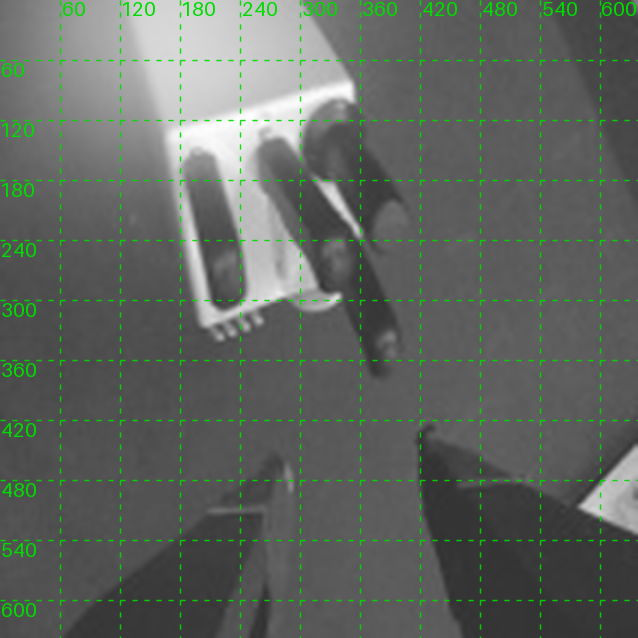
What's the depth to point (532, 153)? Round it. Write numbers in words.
Fifteen inches.

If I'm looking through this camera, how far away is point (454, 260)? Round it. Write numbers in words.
Fifteen inches.

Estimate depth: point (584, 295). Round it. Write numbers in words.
Sixteen inches.

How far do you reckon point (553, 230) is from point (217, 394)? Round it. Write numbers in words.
Eight inches.

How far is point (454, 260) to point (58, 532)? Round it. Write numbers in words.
Nine inches.

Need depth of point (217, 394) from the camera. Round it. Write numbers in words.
Fourteen inches.

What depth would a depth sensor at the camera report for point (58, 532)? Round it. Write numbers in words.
Fourteen inches.

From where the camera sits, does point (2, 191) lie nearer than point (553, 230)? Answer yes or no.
Yes.

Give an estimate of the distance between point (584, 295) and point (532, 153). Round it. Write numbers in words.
Three inches.

